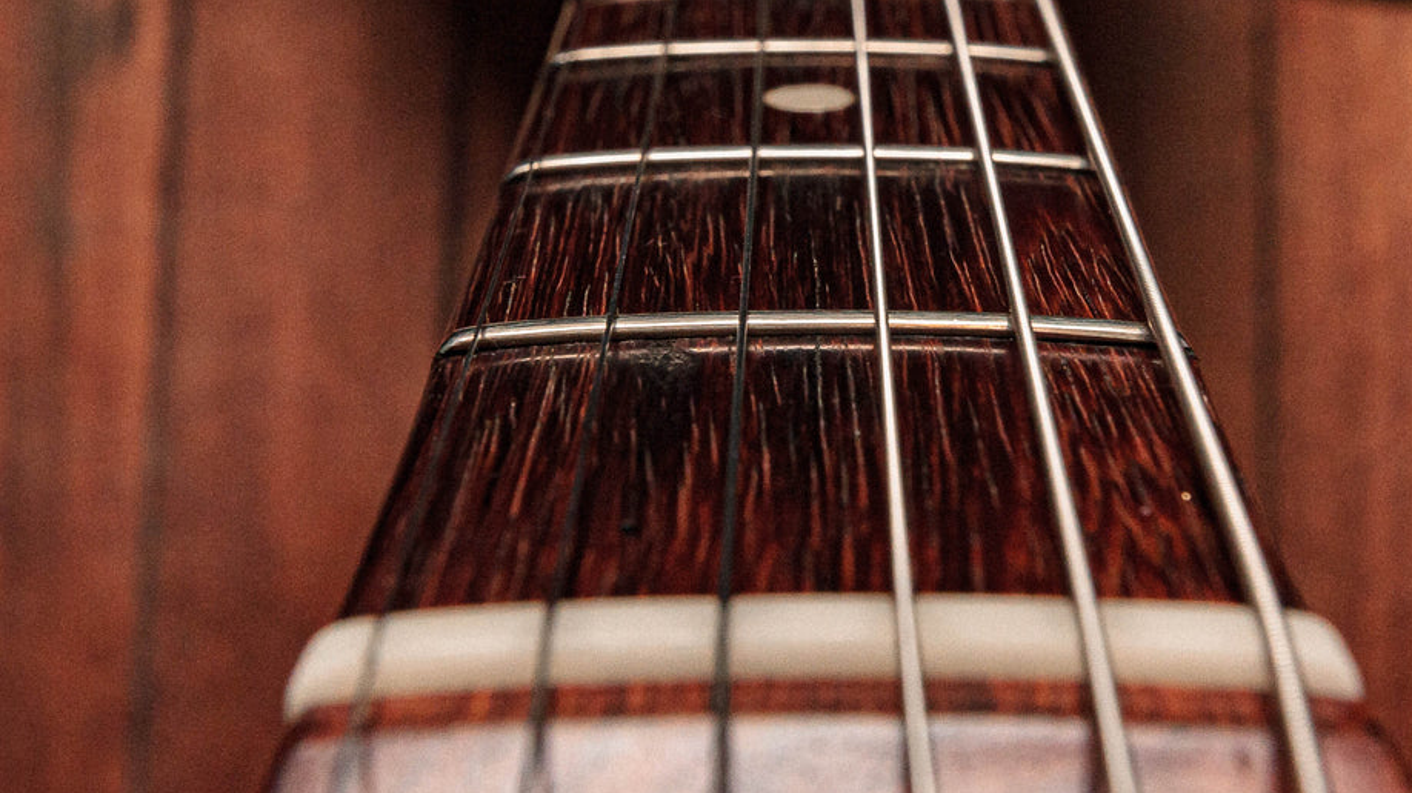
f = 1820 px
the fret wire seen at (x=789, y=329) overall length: 4.2cm
